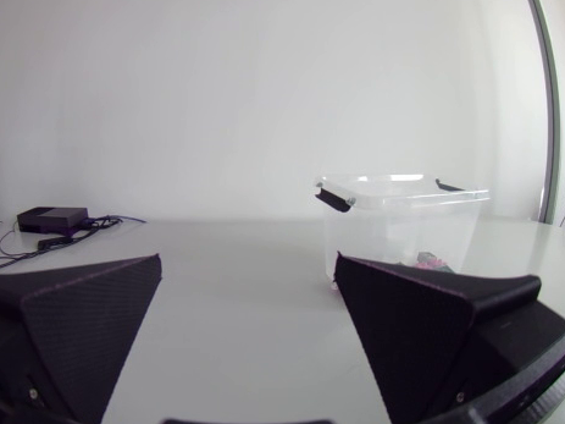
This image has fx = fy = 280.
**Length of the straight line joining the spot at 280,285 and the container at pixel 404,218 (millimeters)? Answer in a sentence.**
The straight-line distance between the spot at 280,285 and the container at pixel 404,218 is 236 millimeters.

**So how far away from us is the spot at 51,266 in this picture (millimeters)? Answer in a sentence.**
Along the camera's viewing axis, the spot at 51,266 is 435 millimeters out.

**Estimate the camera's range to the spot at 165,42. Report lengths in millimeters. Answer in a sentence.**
Seen from the camera, the spot at 165,42 lies at a depth of 647 millimeters.

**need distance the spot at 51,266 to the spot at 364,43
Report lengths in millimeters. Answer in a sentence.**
The spot at 364,43 lies at a distance from the spot at 51,266 of about 1026 millimeters.

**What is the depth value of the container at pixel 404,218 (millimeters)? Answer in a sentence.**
The z-distance from the camera to the container at pixel 404,218 is 349 millimeters.

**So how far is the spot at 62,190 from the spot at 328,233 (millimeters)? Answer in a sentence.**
The distance from the spot at 62,190 to the spot at 328,233 is 870 millimeters.

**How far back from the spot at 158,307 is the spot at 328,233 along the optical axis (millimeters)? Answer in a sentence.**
The depth of the spot at 328,233 exceeds that of the spot at 158,307 by 94 millimeters.

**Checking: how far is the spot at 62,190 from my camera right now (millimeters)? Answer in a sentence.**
Along the camera's viewing axis, the spot at 62,190 is 726 millimeters out.

